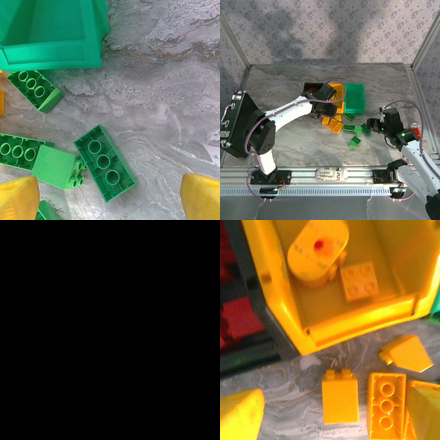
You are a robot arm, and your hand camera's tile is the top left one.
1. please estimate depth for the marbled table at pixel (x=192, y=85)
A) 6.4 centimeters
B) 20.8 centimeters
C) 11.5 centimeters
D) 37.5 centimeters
B
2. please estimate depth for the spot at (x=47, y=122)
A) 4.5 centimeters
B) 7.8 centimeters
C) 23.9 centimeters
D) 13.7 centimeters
C
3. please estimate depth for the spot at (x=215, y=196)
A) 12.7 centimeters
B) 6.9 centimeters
B
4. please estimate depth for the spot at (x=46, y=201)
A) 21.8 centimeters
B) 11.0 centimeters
A
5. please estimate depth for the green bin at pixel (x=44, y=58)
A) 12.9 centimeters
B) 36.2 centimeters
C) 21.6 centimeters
C
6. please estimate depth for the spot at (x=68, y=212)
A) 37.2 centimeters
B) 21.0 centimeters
B
